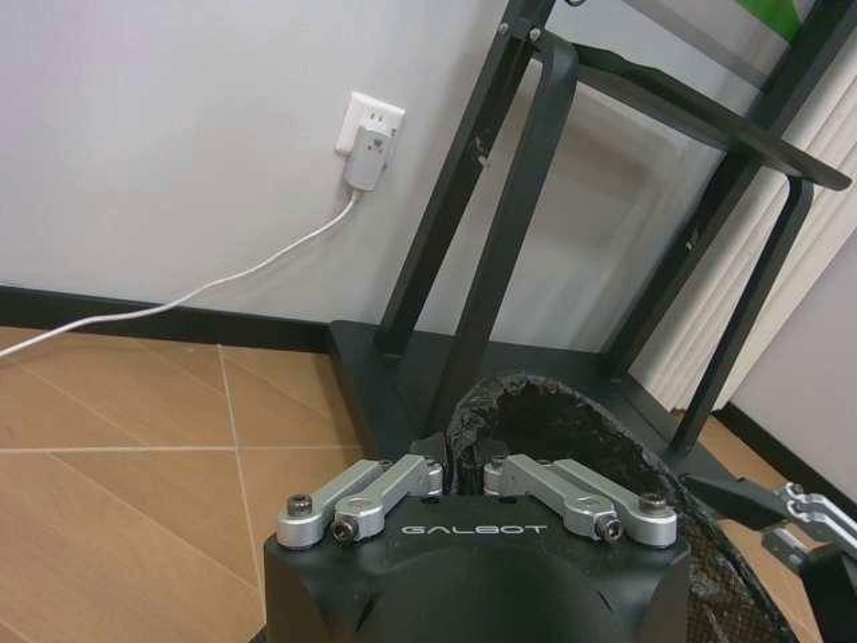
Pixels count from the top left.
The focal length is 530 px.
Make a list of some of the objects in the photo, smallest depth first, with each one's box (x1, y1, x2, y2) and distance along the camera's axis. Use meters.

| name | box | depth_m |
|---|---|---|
| white wall socket | [335, 91, 406, 159] | 0.735 |
| white power adapter | [344, 125, 392, 192] | 0.742 |
| black metal rack | [329, 0, 850, 474] | 0.790 |
| beige curtain | [632, 38, 857, 409] | 1.123 |

